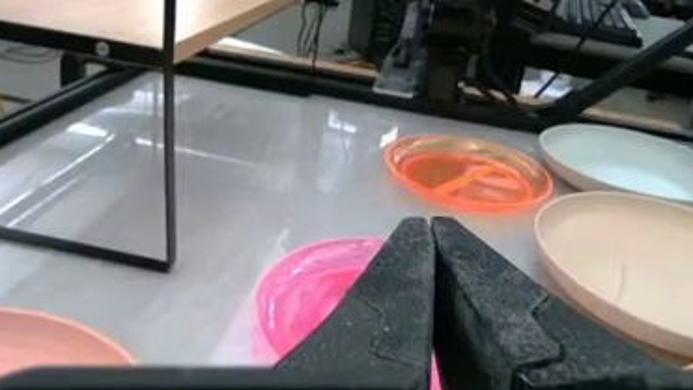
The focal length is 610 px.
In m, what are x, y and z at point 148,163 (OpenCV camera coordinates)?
(-0.170, -0.028, 0.528)

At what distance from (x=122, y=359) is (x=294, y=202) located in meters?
0.229

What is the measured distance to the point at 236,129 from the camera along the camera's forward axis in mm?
618

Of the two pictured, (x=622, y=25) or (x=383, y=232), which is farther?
(x=622, y=25)

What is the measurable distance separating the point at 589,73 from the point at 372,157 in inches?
23.18

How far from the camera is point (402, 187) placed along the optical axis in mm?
545

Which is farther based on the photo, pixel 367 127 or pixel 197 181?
pixel 367 127

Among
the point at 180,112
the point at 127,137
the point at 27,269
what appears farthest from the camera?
the point at 180,112

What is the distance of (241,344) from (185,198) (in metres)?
0.172

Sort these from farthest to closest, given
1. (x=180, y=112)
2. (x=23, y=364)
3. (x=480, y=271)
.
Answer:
1. (x=180, y=112)
2. (x=23, y=364)
3. (x=480, y=271)

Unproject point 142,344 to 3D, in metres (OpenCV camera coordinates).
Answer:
(-0.108, 0.079, 0.332)

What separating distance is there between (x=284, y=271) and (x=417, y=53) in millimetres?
445

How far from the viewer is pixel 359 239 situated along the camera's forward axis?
435 mm

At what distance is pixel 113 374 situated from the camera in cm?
3.8

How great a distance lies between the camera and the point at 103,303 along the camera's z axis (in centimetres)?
35.8

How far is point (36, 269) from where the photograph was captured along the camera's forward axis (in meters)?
0.378

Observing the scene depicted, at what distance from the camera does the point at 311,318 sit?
1.197ft

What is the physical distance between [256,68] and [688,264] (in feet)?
1.736

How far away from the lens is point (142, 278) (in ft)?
1.252

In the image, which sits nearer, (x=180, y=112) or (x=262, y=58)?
(x=180, y=112)

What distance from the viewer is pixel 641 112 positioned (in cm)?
88.3

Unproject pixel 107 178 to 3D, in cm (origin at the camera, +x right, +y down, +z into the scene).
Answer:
(-19.2, -1.4, 49.4)

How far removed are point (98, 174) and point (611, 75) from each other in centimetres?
58.4
